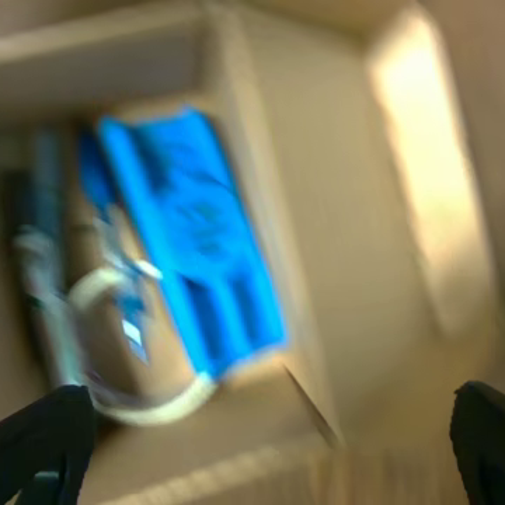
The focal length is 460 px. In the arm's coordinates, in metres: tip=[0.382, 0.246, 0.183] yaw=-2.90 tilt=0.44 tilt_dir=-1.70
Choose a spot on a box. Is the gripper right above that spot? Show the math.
Box: pixel (277, 70)
Going straight down, the gripper lands at: (221, 311)
Gap right in the picture ≈ 0.021 m
Gap up in the picture ≈ 0.114 m
Picture right, in the arm's axes = (cos(yaw), sin(yaw)) = (cos(-2.90), sin(-2.90)) = (-0.971, -0.239)
Picture up, in the arm's axes = (-sin(yaw), cos(yaw)) = (0.239, -0.971)
Move = gap right × picture right + gap up × picture up = 0.021 × (-0.971, -0.239) + 0.114 × (0.239, -0.971) = (0.007, -0.116) m
Target = tip + move = (0.382, 0.246) + (0.007, -0.116) = (0.389, 0.130) m
Length of the move = √(0.007² + (-0.116)²) = 0.116 m
Lined up (within 0.02 m)? 0.116 ≥ 0.02, so no
